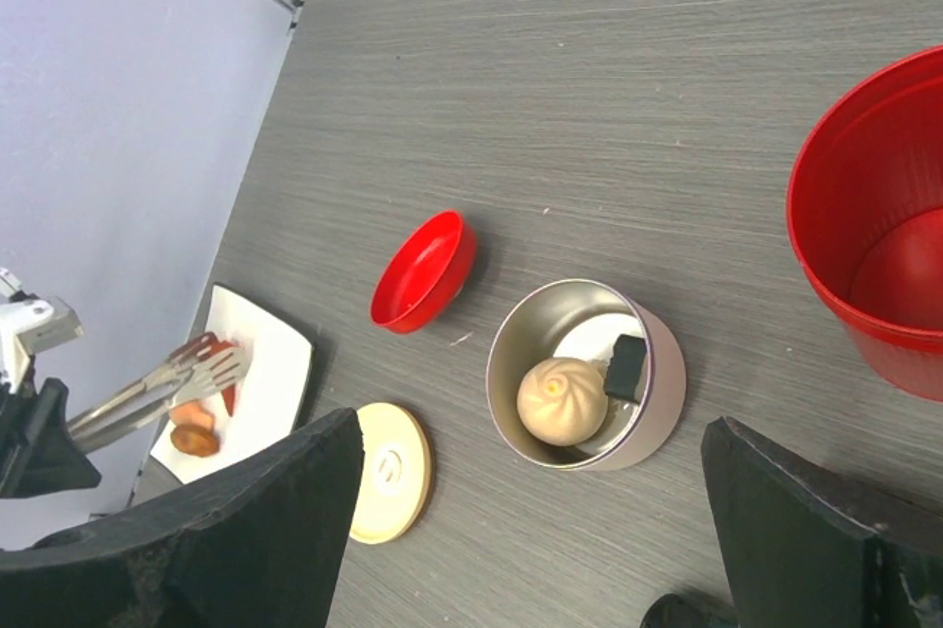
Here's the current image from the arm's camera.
From the lunch box at [660, 397] to the whitish bun at [562, 399] it is 65 mm.
To grasp the whitish bun at [562, 399], the gripper must open about 61 mm.
The distance from the camera to the lunch box at [660, 397] is 357 mm.
Relative to the camera, the whitish bun at [562, 399] sits at a depth of 392 mm.
